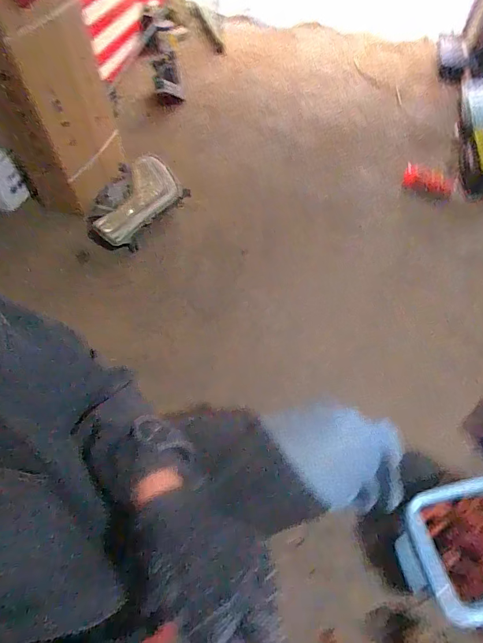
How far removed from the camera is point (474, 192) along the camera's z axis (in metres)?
1.400

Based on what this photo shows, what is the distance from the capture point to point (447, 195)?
1.446 m

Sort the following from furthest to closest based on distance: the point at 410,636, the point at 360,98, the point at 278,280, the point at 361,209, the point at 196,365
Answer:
the point at 360,98 → the point at 361,209 → the point at 278,280 → the point at 196,365 → the point at 410,636

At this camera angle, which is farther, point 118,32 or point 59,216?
point 118,32

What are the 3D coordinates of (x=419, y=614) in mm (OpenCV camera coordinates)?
(348, 574, 686)

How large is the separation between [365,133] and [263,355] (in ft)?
3.974

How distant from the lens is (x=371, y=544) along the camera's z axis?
2.518 ft

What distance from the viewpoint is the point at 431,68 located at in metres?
2.020

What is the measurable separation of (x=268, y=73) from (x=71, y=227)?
120.3cm

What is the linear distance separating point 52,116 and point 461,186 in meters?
1.508

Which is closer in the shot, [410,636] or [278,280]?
[410,636]

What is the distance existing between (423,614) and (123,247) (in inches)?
48.81

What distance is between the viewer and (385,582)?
73.1 centimetres

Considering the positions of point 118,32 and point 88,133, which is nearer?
point 88,133

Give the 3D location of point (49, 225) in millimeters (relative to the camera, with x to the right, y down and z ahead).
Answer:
(-707, -353, 1292)

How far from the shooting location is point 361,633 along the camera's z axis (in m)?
0.689

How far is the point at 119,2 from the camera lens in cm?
155.3

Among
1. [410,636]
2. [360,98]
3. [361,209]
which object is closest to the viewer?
[410,636]

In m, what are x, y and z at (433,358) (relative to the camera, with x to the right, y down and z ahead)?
(0.583, 0.113, 1.061)

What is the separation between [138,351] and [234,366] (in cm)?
27.8

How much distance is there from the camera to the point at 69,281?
46.71 inches

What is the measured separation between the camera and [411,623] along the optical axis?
681mm

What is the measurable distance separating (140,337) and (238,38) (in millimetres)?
1743
